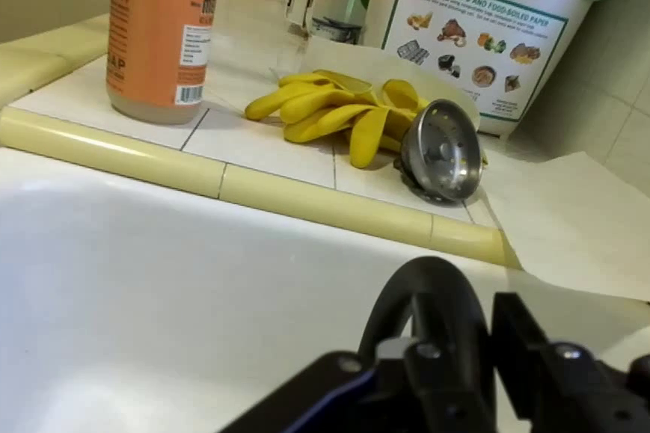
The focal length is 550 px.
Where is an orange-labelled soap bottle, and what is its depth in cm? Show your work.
Location: (159, 34)
Endpoints: (108, 57), (206, 62)
Size in the image = sqrt((206 - 108)^2 + (62 - 57)^2) = 98 px
Real size: about 6.4 cm
Distance = focal length * real size / size in the image = 550 * 6.4 / 98 = 35.9 cm
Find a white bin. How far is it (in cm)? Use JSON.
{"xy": [495, 38], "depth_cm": 60.0}
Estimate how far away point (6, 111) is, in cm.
34.1
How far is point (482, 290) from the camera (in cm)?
40.4
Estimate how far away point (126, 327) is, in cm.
37.6
